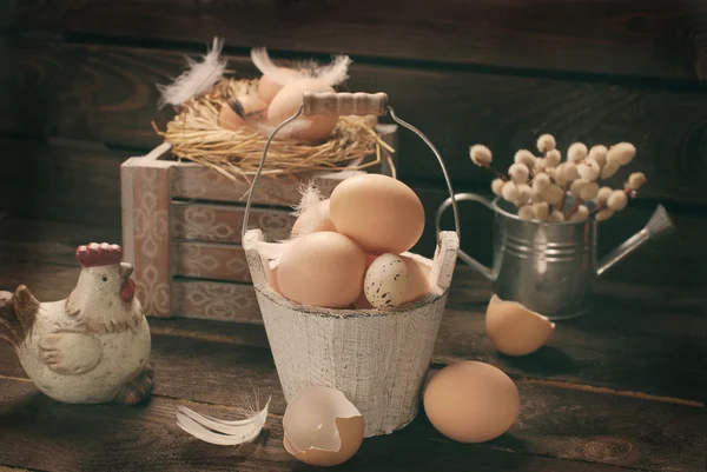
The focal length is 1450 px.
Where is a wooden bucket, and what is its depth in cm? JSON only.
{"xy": [356, 334], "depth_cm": 85.3}
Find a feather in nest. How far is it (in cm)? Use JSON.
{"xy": [302, 68], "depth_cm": 108.1}
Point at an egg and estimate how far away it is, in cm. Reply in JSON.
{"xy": [471, 401], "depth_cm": 86.6}
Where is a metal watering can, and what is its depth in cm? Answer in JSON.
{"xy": [549, 257], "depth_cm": 103.7}
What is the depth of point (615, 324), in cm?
105.1
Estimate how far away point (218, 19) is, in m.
1.18
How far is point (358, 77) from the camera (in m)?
1.17
